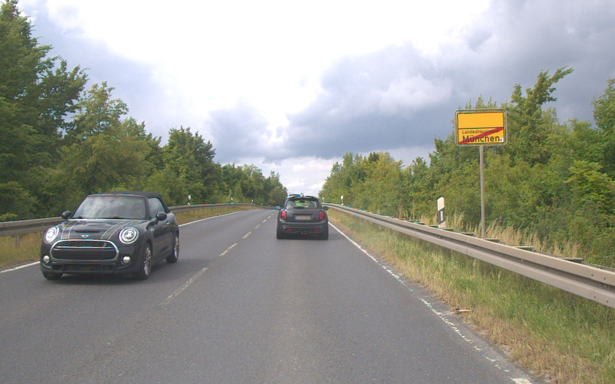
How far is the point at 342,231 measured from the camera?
77.1 feet

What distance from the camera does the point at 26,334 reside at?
6279mm

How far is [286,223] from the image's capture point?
18.8m

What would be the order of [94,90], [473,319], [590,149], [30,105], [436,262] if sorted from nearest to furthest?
[473,319] < [436,262] < [590,149] < [30,105] < [94,90]

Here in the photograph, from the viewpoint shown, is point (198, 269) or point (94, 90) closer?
point (198, 269)

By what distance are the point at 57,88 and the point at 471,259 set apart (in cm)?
1910

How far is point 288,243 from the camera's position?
18221mm

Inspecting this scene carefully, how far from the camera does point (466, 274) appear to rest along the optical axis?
919 centimetres

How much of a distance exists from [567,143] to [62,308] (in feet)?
41.2

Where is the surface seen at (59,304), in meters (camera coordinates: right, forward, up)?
(-3.32, 7.87, -1.43)

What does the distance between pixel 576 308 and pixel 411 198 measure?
2309 cm

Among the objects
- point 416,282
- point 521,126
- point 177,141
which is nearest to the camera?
point 416,282

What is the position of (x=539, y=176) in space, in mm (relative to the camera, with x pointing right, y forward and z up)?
(6137, 15514, 384)

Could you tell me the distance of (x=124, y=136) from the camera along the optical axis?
42.3 metres

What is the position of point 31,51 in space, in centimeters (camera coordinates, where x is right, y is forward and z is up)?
(-1130, 2395, 550)

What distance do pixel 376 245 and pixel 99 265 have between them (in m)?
7.91

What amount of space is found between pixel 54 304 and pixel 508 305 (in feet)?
19.1

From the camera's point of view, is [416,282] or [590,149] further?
[590,149]

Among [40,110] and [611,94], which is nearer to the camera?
[611,94]

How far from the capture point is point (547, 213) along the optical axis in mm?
15801

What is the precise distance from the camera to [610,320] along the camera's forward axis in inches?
230

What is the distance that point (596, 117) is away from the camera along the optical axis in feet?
52.2

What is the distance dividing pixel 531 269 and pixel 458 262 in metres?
3.60
